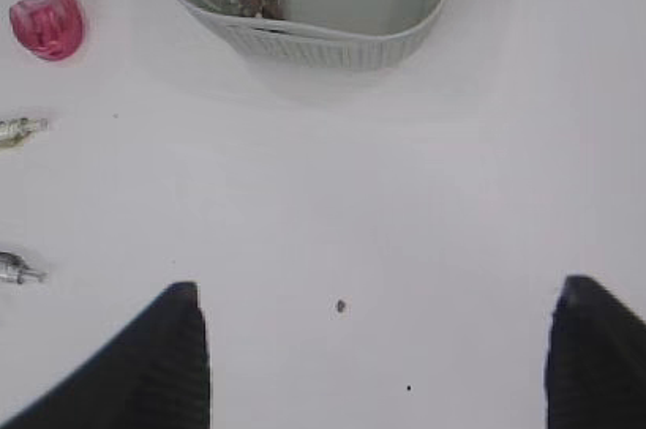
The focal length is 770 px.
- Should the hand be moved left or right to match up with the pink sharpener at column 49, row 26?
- Left
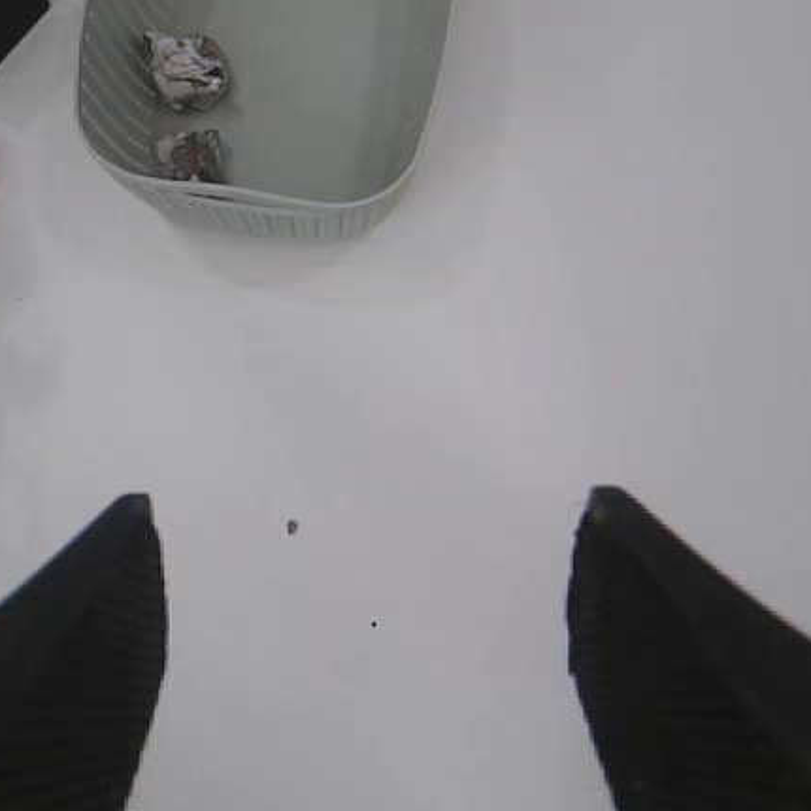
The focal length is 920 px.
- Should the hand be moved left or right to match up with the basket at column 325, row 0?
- Left
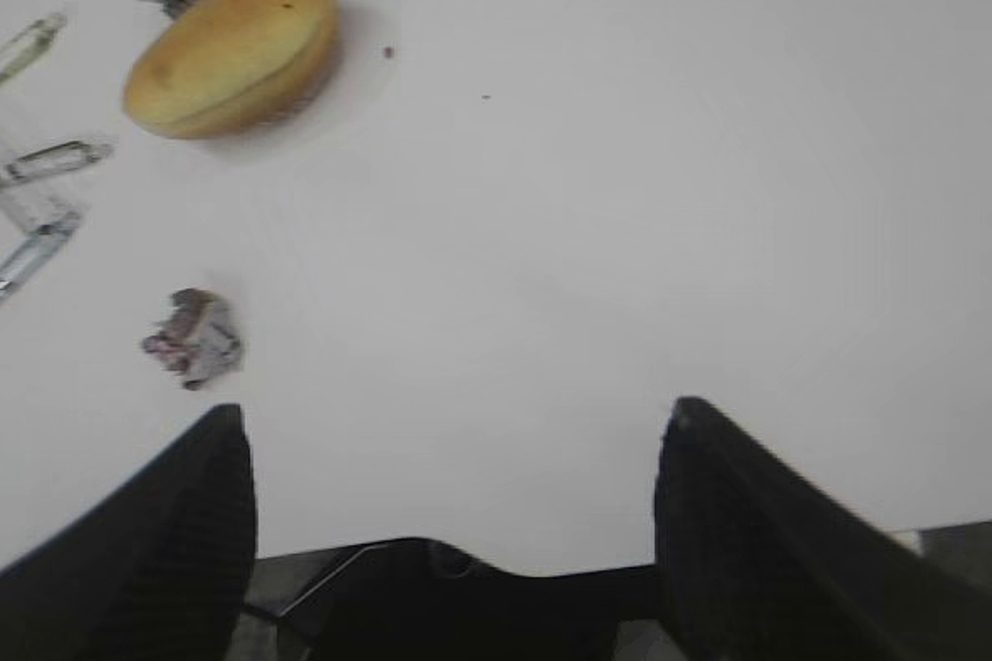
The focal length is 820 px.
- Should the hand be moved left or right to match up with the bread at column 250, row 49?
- Left
